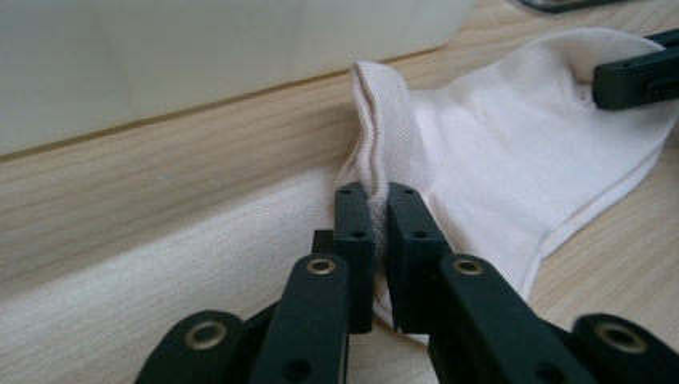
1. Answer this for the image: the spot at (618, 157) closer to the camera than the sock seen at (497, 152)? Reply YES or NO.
NO
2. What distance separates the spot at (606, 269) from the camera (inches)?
5.4 in
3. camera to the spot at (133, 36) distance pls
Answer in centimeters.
9.1 cm
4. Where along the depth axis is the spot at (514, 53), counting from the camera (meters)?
0.173 m
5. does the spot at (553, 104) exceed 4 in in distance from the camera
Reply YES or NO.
YES
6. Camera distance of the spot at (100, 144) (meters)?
0.115 m
